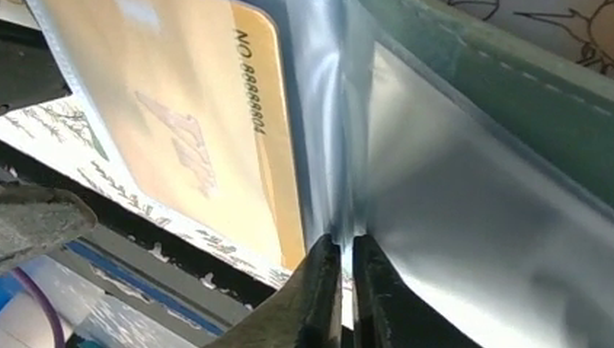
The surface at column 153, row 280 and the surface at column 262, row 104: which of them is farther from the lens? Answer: the surface at column 153, row 280
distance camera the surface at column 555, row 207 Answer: 8.9 centimeters
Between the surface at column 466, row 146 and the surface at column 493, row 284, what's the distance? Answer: 3.5 centimeters
